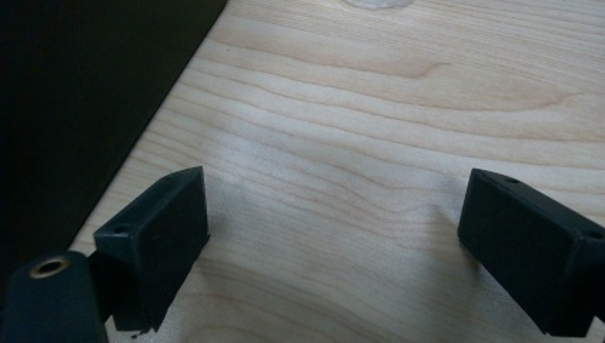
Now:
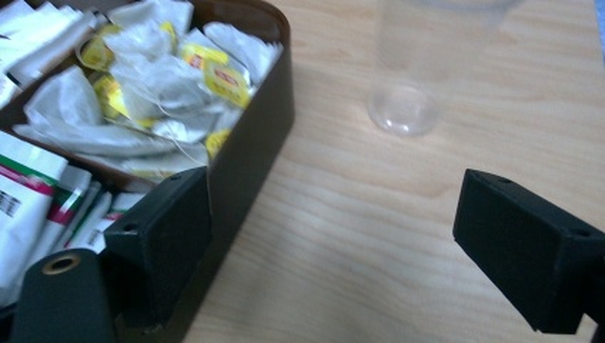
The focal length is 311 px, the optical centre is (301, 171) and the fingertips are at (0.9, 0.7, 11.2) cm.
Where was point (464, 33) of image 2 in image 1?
out of view
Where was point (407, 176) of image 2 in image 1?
[382, 55]
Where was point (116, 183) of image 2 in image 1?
out of view
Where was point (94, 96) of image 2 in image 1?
out of view
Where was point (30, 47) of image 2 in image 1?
out of view
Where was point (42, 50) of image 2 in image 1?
out of view
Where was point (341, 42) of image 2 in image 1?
out of view
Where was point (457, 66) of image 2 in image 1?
out of view
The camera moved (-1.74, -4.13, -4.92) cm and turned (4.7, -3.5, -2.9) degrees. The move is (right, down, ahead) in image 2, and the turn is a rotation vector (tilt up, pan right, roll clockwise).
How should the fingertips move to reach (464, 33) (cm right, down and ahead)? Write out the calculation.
Same point in image 1: out of view, so can't triangulate
Depth by eye ≈ 13.2 cm
Right of the camera = (x - centre x) · depth / focal length = (464 - 301) · 13.2 / 311 = 6.9 cm
Down from the camera = (y - centre y) · depth / focal length = (33 - 171) · 13.2 / 311 = -5.9 cm
Offset = (right, down, depth) - fingertips = (6.9, -5.9, 13.2) - (0.9, 0.7, 11.2) = (6.0, -6.6, 2.0) cm
Is that point where the fingertips would close? no
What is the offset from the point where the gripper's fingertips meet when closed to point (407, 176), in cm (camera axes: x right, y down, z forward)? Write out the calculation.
Same point in image 1: (382, 55)
Lens distortion: small
Without the rotation = (382, 55) rotated by (-4.7, 3.5, 2.9) degrees = (405, 86)
Shift in y = 86 - 176 = -90 px
Pixels from centre = 86 - 171 = -85 px
Depth = (focal length · move down - pixels from centre · move ahead) / shift = (311 · (-4.13) - (-85) · (-4.92)) / (-90) = (-1284.43 - 418.2) / (-90) = -1702.63 / (-90) = 18.9 cm
Right of the camera = (x - centre x) · depth / focal length = (407 - 301) · 18.9 / 311 = 6.4 cm
Down from the camera = (y - centre y) · depth / focal length = (176 - 171) · 18.9 / 311 = 0.3 cm
Offset = (right, down, depth) - fingertips = (6.4, 0.3, 18.9) - (0.9, 0.7, 11.2) = (5.5, -0.4, 7.7) cm
Is that point where the fingertips would close? no
